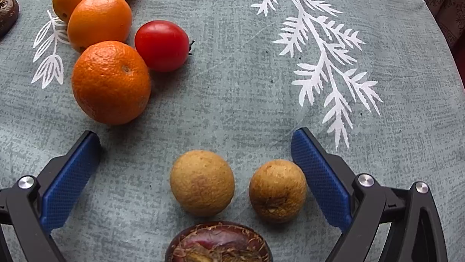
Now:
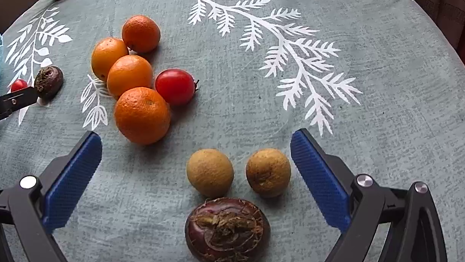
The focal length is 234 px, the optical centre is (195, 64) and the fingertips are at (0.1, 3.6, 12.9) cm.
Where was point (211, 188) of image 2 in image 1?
[206, 210]
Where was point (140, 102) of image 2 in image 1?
[111, 67]
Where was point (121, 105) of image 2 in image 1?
[83, 67]
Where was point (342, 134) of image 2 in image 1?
[359, 149]
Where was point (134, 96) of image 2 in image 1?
[104, 56]
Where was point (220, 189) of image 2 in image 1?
[217, 211]
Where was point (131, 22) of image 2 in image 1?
out of view
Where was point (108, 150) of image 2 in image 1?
[62, 122]
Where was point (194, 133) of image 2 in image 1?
[181, 117]
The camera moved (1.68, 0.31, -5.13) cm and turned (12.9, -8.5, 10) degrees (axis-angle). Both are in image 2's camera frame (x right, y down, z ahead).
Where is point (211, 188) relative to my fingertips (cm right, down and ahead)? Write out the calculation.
Same point in image 1: (206, 210)
Lens distortion: large, but it mostly cancels out here
Without the rotation = (206, 210) rotated by (-12.9, 8.5, -10) degrees = (284, 294)
Parallax in y = 294 − 188 = 106 px
Pixels from centre = 294 − 64 = 230 px
Depth = (focal length × move down − pixels from centre × move ahead) ÷ parallax = (234 × 0.31 − 230 × (-5.13)) ÷ 106 = (72.54 − (-1179.9)) ÷ 106 = 1252.44 ÷ 106 = 11.8 cm
Right of the camera ≈ 0.9 cm
Down from the camera ≈ 6.9 cm
Offset = (right, down, depth) − fingertips = (0.9, 6.9, 11.8) − (0.1, 3.6, 12.9) = (0.8, 3.3, -1.1) cm
Would the fingertips close on that exact spot? no
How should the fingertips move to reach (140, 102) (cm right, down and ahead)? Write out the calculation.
Same point in image 1: (111, 67)
Lens distortion: small
Without the rotation = (111, 67) rotated by (-12.9, 8.5, -10) degrees = (153, 131)
Parallax in y = 131 − 102 = 29 px
Pixels from centre = 131 − 64 = 67 px
Depth = (focal length × move down − pixels from centre × move ahead) ÷ parallax = (234 × 0.31 − 67 × (-5.13)) ÷ 29 = (72.54 − (-343.71)) ÷ 29 = 416.25 ÷ 29 = 14.4 cm
Right of the camera ≈ -3.5 cm
Down from the camera ≈ 2.4 cm
Offset = (right, down, depth) − fingertips = (-3.5, 2.4, 14.4) − (0.1, 3.6, 12.9) = (-3.6, -1.2, 1.5) cm
Would the fingertips close on that exact spot? no
